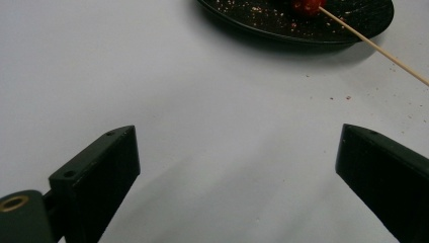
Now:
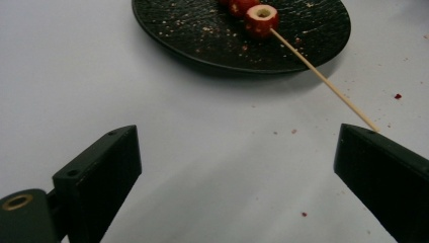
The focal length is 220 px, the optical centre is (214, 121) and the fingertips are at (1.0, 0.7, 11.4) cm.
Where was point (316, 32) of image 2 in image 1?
[358, 13]
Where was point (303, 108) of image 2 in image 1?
[353, 79]
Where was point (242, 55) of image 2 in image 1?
[294, 30]
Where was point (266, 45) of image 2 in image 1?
[313, 23]
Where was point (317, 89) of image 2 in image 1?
[364, 63]
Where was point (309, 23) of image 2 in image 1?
[350, 5]
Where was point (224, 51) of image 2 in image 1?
[276, 26]
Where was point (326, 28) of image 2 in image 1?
[368, 9]
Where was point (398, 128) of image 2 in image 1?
out of view
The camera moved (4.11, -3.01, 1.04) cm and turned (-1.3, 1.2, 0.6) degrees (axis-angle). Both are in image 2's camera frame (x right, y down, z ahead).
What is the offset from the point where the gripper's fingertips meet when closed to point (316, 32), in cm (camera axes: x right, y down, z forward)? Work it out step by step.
Match in image 1: (358, 13)
Lens distortion: small
With the camera's turn undone = (358, 13) rotated by (1.3, -1.2, -0.6) degrees = (352, 7)
Disparity in x = 352 - 316 = 36 px
Pixels from centre = 352 - 214 = 138 px
Depth = (focal length × move right - pixels from centre × move ahead) / disparity = (220 × 4.11 - 138 × 1.04) / 36 = (904.2 - 143.52) / 36 = 760.68 / 36 = 21.1 cm
Right of the camera = (x - centre x) × depth / focal length = (316 - 214) × 21.1 / 220 = 9.8 cm
Down from the camera = (y - centre y) × depth / focal length = (32 - 121) × 21.1 / 220 = -8.5 cm
From the fingertips = (right, down, depth) - fingertips = (9.8, -8.5, 21.1) - (1.0, 0.7, 11.4) = (8.8, -9.2, 9.7) cm
Between the fingers? no
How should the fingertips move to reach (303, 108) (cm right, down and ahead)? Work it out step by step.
Match in image 1: (353, 79)
Lens distortion: small
With the camera's turn undone = (353, 79) rotated by (1.3, -1.2, -0.6) degrees = (347, 73)
Disparity in x = 347 - 303 = 44 px
Pixels from centre = 347 - 214 = 133 px
Depth = (focal length × move right - pixels from centre × move ahead) / disparity = (220 × 4.11 - 133 × 1.04) / 44 = (904.2 - 138.32) / 44 = 765.88 / 44 = 17.4 cm
Right of the camera = (x - centre x) × depth / focal length = (303 - 214) × 17.4 / 220 = 7.0 cm
Down from the camera = (y - centre y) × depth / focal length = (108 - 121) × 17.4 / 220 = -1.0 cm
From the fingertips = (right, down, depth) - fingertips = (7.0, -1.0, 17.4) - (1.0, 0.7, 11.4) = (6.0, -1.7, 6.0) cm
Between the fingers? no
